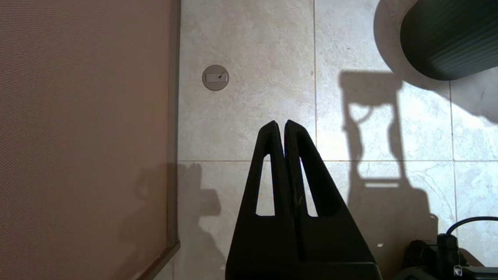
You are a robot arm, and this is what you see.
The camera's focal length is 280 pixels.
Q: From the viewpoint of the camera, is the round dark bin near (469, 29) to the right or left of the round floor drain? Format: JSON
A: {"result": "right"}
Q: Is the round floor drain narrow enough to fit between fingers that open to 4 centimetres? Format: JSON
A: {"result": false}
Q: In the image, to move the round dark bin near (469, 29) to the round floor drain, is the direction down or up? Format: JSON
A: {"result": "down"}
